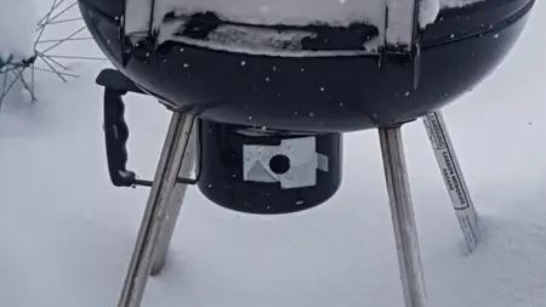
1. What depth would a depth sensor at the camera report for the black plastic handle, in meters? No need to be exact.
2.4m
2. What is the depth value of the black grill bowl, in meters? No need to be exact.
2.0m
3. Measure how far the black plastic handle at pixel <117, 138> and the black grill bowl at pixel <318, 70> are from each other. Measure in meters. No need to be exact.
0.5m
